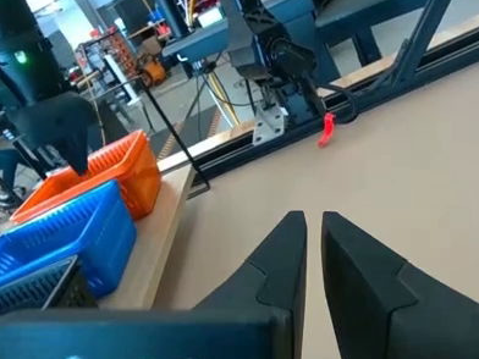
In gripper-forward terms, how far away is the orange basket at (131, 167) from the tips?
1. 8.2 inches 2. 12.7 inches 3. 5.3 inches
2
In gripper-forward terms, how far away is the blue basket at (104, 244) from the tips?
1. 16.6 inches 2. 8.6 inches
2
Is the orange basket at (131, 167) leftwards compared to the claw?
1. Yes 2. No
1
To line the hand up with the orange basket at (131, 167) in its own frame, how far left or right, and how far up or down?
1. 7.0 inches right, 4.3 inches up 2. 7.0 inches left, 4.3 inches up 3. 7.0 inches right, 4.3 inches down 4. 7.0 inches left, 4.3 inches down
4
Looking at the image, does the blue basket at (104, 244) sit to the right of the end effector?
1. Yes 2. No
2
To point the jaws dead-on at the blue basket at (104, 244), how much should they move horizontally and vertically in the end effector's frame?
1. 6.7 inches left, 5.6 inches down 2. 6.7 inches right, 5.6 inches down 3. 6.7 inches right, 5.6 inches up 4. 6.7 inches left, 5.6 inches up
1
